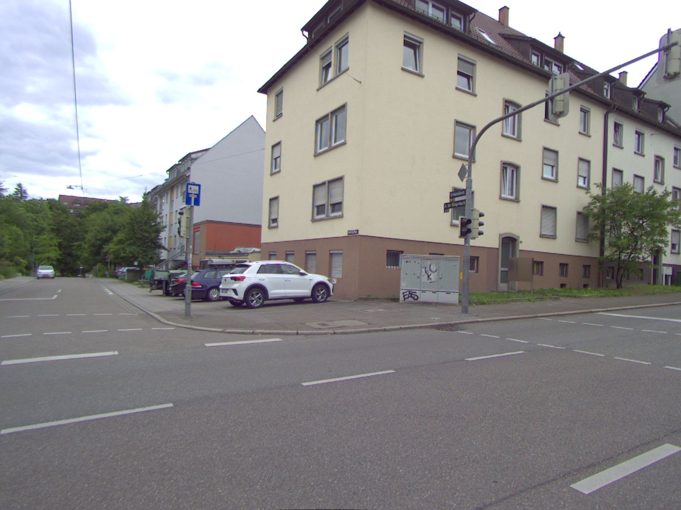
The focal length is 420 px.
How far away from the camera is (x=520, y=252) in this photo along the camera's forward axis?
2136 centimetres

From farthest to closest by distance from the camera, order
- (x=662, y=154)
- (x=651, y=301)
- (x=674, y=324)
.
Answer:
(x=662, y=154) → (x=651, y=301) → (x=674, y=324)

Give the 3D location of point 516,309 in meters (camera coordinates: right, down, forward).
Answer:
(5.54, 1.64, 13.41)

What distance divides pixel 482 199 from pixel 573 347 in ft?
42.8

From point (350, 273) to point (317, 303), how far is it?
2.64m

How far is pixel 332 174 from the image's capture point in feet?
57.7

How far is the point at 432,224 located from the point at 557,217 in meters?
9.29

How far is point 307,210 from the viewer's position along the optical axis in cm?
1931

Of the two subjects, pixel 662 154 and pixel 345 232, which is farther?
pixel 662 154

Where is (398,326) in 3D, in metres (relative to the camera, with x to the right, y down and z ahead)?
(1.39, 1.66, 10.15)

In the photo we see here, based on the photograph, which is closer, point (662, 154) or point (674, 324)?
point (674, 324)

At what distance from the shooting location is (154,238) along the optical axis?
4516 centimetres

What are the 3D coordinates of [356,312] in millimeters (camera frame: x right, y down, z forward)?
(433, 1570, 12008)

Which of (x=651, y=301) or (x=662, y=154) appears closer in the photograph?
(x=651, y=301)

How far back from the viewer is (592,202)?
75.5ft

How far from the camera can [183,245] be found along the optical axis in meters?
41.7

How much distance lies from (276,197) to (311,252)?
186 inches

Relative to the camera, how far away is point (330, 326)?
9516mm

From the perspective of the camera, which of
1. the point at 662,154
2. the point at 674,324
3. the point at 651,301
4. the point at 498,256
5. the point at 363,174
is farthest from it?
the point at 662,154

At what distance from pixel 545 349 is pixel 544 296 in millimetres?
10591

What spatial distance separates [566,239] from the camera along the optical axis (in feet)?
77.2

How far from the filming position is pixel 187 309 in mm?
12808

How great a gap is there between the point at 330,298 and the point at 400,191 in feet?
16.5
